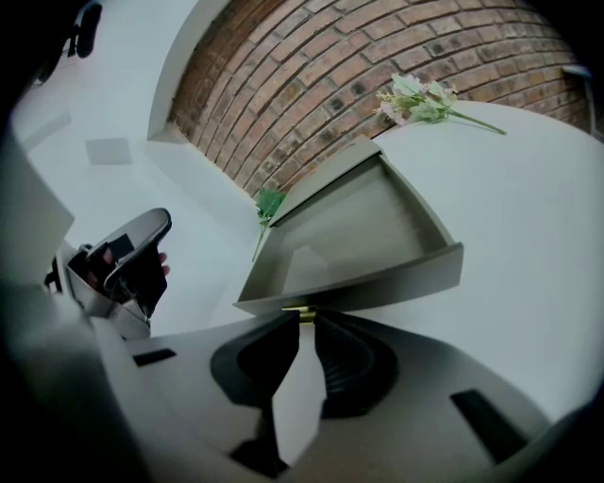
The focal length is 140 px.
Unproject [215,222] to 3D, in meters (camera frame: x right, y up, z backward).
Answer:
(-0.359, 0.074, -0.496)

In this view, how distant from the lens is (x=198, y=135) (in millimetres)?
438

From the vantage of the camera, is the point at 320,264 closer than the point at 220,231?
Yes

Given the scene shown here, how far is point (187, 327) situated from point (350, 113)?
3.001 ft

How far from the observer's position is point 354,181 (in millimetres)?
180

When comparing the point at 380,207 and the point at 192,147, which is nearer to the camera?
the point at 380,207

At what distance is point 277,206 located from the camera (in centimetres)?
49.4

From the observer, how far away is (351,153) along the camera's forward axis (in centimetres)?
21.7

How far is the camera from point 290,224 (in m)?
0.27

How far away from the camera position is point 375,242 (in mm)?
137

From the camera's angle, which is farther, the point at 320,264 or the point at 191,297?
the point at 191,297

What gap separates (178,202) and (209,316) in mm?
456

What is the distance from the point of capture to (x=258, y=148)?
45.8cm

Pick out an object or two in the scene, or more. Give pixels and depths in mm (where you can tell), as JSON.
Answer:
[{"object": "drawer", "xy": [377, 278], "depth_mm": 83}, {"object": "small brass-coloured knob", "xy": [300, 310]}]

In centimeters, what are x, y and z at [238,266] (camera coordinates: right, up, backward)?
(-27.1, -9.9, -51.9)

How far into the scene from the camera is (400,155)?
0.21 m

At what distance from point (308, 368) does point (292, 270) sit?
12.4 cm

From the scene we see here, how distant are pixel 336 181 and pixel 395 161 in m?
0.13
